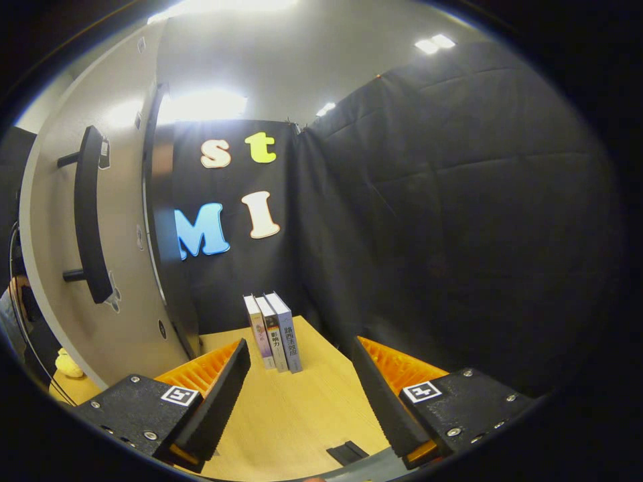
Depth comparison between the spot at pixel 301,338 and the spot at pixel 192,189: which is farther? The spot at pixel 192,189 lies farther out.
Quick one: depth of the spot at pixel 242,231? Around 104.5 cm.
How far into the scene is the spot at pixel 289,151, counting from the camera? Approximately 126.2 cm.
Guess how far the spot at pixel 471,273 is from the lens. It's 50.7 cm away.
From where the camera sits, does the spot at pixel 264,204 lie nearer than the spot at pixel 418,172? no
